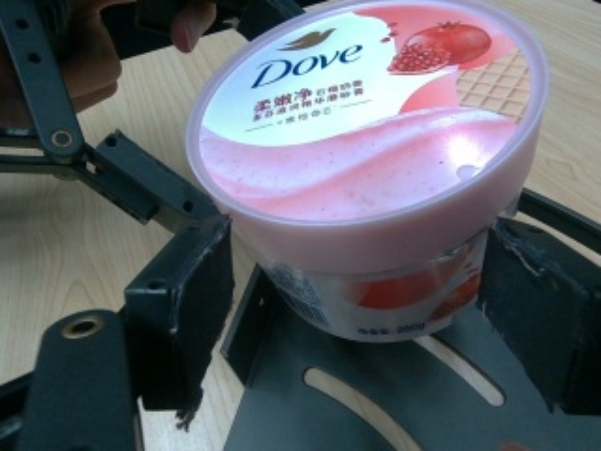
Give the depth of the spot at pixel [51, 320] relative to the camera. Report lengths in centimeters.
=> About 21.3 centimeters.
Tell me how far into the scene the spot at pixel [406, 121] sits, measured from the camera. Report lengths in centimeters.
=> About 8.4 centimeters.
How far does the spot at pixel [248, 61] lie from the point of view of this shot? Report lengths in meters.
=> About 0.110 meters.
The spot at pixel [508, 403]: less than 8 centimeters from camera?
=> No.
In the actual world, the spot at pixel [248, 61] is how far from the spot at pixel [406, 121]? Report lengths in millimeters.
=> About 50 millimeters.
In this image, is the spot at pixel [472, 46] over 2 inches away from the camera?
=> Yes.
